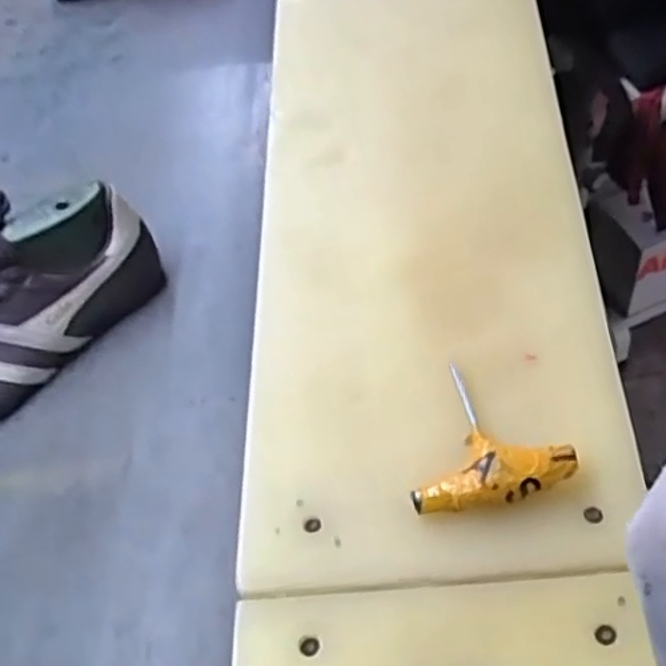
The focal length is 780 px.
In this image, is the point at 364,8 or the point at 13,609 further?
the point at 364,8

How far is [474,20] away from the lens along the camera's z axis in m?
0.967

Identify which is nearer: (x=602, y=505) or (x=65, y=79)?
(x=602, y=505)

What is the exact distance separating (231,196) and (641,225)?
2.463 feet

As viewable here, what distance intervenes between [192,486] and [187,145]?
0.391m

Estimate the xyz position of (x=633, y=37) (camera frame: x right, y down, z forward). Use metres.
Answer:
(0.401, -0.380, 1.075)

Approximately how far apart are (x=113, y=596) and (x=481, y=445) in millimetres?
278

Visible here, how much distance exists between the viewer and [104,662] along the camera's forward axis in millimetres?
521

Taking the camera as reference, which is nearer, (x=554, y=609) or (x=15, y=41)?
(x=554, y=609)

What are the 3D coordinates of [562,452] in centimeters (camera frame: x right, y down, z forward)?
(14.5, 7.6, 47.5)

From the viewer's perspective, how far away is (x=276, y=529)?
1.642 ft

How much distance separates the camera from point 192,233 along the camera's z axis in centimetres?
77.3

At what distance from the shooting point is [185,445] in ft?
2.037

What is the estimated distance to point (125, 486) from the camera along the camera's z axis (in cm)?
60.3

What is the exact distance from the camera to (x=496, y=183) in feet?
2.488

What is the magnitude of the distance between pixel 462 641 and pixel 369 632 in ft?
0.186

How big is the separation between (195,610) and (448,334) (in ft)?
0.900

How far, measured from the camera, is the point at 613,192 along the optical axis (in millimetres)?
1265

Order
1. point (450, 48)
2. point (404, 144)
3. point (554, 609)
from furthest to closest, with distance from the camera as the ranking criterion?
point (450, 48) → point (404, 144) → point (554, 609)

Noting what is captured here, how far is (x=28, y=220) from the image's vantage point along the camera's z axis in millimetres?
651

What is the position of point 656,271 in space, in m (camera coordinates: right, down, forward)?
(0.539, -0.097, 1.286)

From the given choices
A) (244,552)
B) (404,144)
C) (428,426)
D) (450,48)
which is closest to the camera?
(244,552)
